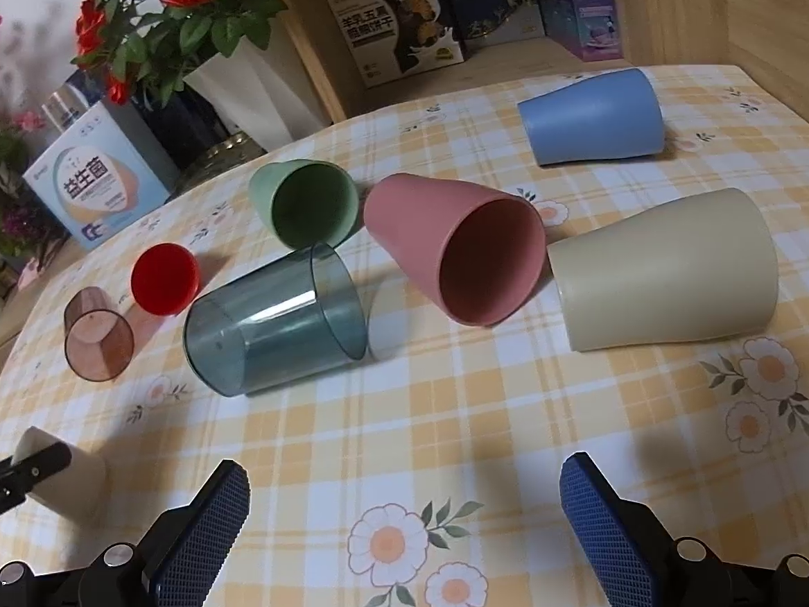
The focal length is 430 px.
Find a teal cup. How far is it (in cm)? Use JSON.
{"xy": [290, 320], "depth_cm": 20.9}
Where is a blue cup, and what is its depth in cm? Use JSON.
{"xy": [606, 116], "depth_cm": 24.8}
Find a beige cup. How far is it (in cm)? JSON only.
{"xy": [686, 269], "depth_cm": 15.0}
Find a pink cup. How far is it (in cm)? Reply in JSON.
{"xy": [471, 244], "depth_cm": 24.8}
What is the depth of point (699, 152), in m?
0.266
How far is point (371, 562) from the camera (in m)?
0.179
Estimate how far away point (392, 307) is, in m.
0.268
